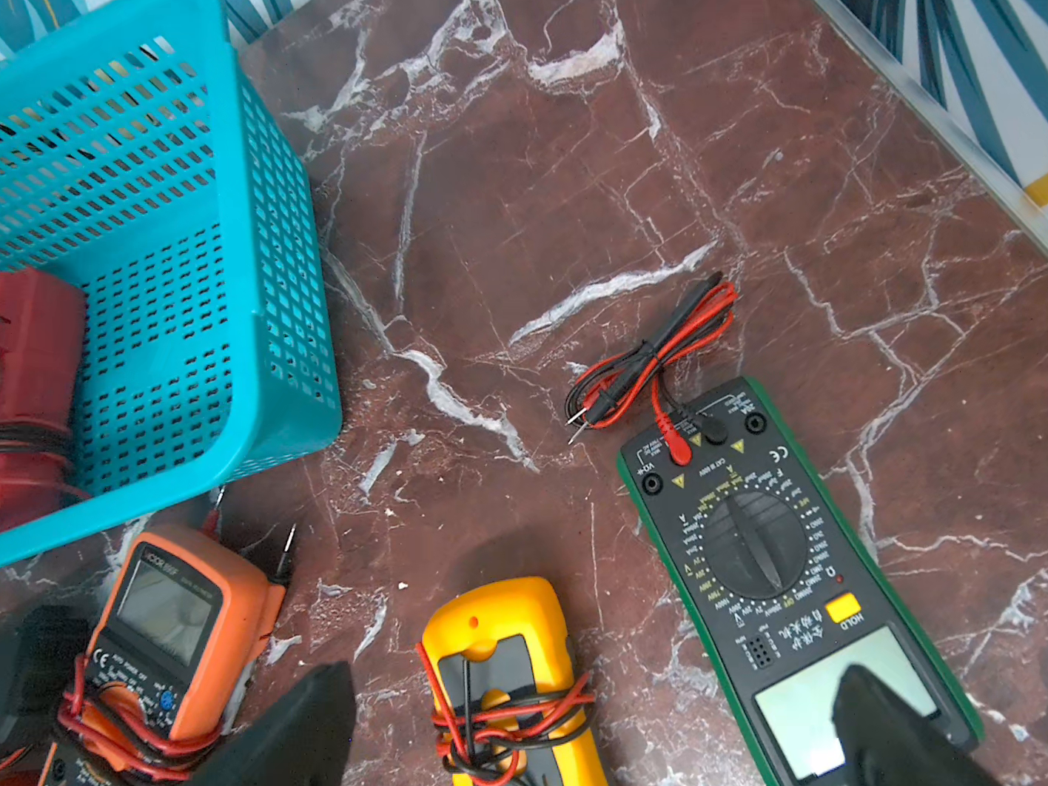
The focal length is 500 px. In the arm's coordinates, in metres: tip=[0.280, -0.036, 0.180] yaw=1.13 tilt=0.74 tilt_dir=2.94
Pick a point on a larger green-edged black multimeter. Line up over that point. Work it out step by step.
Larger green-edged black multimeter: at (792, 602)
Where the gripper would land: (658, 598)
Gap right in the picture ~ 0.060 m
Gap up in the picture ~ 0.003 m
Picture right, in the arm's axes = (cos(yaw), sin(yaw)) = (cos(1.13), sin(1.13)) = (0.427, 0.904)
Picture up, in the arm's axes = (-sin(yaw), cos(yaw)) = (-0.904, 0.427)
Move = gap right * picture right + gap up * picture up = 0.060 * (0.427, 0.904) + 0.003 * (-0.904, 0.427) = (0.023, 0.056) m
Goal = tip + move = (0.280, -0.036) + (0.023, 0.056) = (0.303, 0.020) m
Length of the move = sqrt(0.023**2 + 0.056**2) = 0.061 m
Lined up before moving (within 0.02 m)? 0.061 >= 0.02, so no
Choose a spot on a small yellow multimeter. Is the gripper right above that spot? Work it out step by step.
Small yellow multimeter: at (520, 758)
Where the gripper would land: (658, 598)
Gap right in the picture ~ -0.059 m
Gap up in the picture ~ -0.060 m
Picture right, in the arm's axes = (cos(yaw), sin(yaw)) = (cos(1.13), sin(1.13)) = (0.427, 0.904)
Picture up, in the arm's axes = (-sin(yaw), cos(yaw)) = (-0.904, 0.427)
Move = gap right * picture right + gap up * picture up = -0.059 * (0.427, 0.904) + (-0.060) * (-0.904, 0.427) = (0.029, -0.079) m
Goal = tip + move = (0.280, -0.036) + (0.029, -0.079) = (0.309, -0.115) m
Length of the move = sqrt(0.029**2 + (-0.079)**2) = 0.084 m
Lined up (within 0.02 m)? 0.084 >= 0.02, so no
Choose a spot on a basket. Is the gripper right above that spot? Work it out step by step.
Basket: at (106, 163)
Where the gripper would land: (658, 598)
Gap right in the picture ~ -0.349 m
Gap up in the picture ~ 0.249 m
Picture right, in the arm's axes = (cos(yaw), sin(yaw)) = (cos(1.13), sin(1.13)) = (0.427, 0.904)
Picture up, in the arm's axes = (-sin(yaw), cos(yaw)) = (-0.904, 0.427)
Move = gap right * picture right + gap up * picture up = -0.349 * (0.427, 0.904) + 0.249 * (-0.904, 0.427) = (-0.374, -0.209) m
Goal = tip + move = (0.280, -0.036) + (-0.374, -0.209) = (-0.094, -0.245) m
Length of the move = sqrt((-0.374)**2 + (-0.209)**2) = 0.428 m
Lined up (within 0.02 m)? 0.428 >= 0.02, so no
